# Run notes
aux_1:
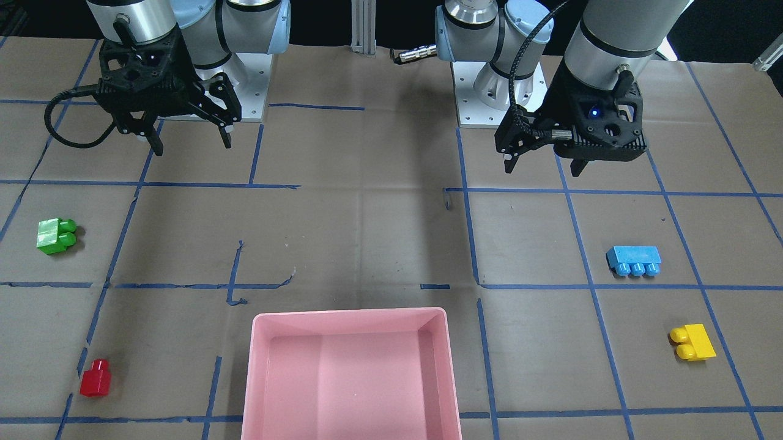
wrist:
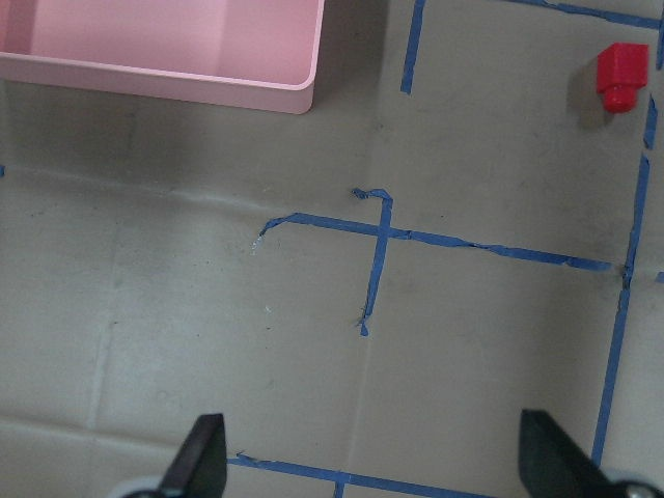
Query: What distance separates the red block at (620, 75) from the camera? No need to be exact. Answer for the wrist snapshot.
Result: about 43 cm
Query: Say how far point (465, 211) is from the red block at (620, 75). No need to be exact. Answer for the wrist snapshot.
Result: about 18 cm
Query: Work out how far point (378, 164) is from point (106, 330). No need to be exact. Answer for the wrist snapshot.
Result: about 31 cm
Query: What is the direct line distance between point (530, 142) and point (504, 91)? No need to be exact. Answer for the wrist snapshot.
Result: about 5 cm
